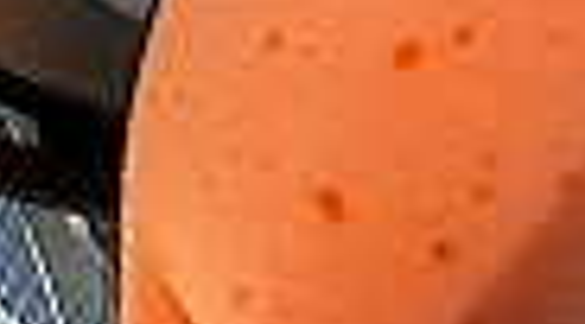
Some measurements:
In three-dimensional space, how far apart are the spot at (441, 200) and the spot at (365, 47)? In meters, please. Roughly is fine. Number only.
0.02
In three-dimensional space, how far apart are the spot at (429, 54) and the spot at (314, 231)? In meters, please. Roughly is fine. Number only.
0.03
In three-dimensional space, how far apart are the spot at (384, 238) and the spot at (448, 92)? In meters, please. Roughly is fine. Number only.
0.02
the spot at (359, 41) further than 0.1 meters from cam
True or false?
false
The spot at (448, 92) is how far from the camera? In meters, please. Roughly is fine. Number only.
0.08
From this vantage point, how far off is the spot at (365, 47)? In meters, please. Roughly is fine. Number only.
0.08
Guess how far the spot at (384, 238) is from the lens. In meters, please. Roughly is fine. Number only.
0.08
